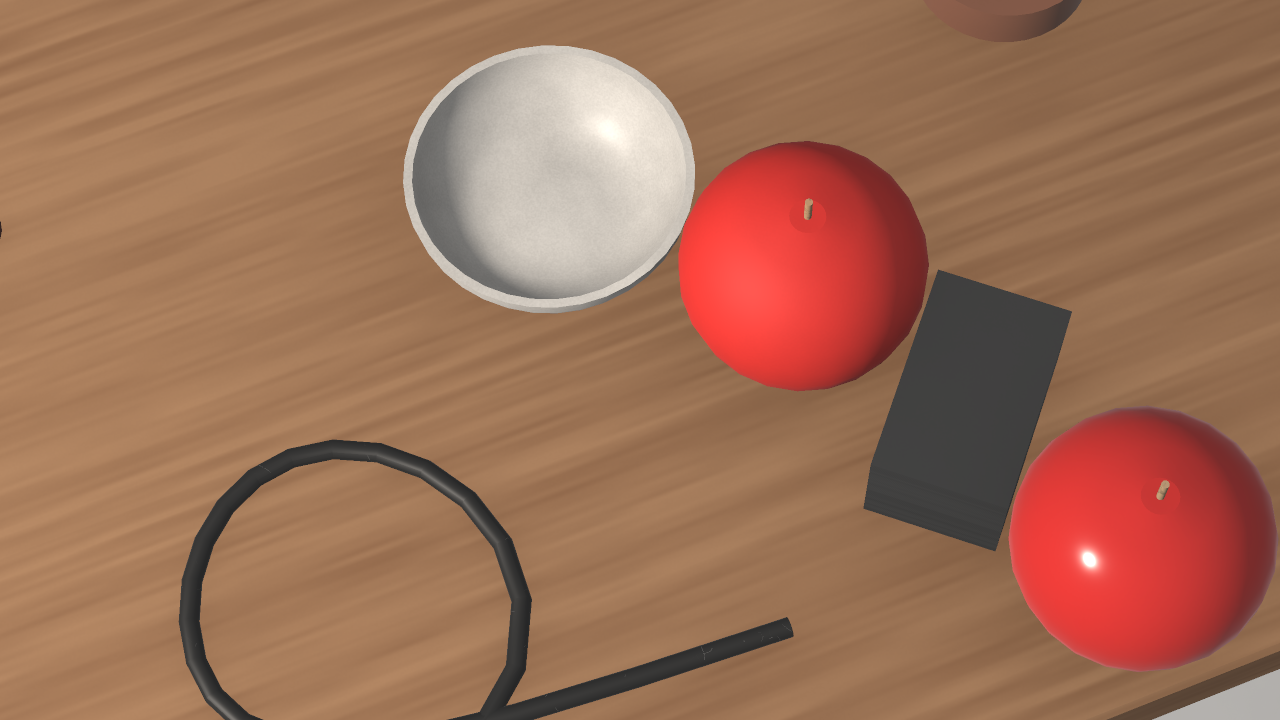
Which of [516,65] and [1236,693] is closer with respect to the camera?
[516,65]

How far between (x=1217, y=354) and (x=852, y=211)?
0.15 meters

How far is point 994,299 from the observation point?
3.265 feet

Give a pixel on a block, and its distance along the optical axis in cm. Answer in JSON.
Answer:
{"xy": [966, 410], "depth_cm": 98.0}

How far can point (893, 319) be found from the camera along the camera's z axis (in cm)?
98.0

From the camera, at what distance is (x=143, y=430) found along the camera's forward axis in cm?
102.4

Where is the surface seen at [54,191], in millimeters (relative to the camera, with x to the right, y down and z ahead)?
(-202, -58, 1059)

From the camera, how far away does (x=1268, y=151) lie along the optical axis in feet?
3.48

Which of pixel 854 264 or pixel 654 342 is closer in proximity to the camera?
pixel 854 264

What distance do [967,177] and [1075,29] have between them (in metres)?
0.07

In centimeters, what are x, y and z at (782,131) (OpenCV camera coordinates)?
(4.9, -7.9, 106.5)

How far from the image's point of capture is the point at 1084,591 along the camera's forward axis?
3.063ft

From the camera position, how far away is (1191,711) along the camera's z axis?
6.204 ft

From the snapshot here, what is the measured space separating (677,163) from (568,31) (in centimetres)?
7.7

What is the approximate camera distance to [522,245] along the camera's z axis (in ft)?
3.43

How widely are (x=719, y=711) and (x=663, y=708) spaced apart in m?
0.02

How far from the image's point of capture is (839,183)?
976 millimetres
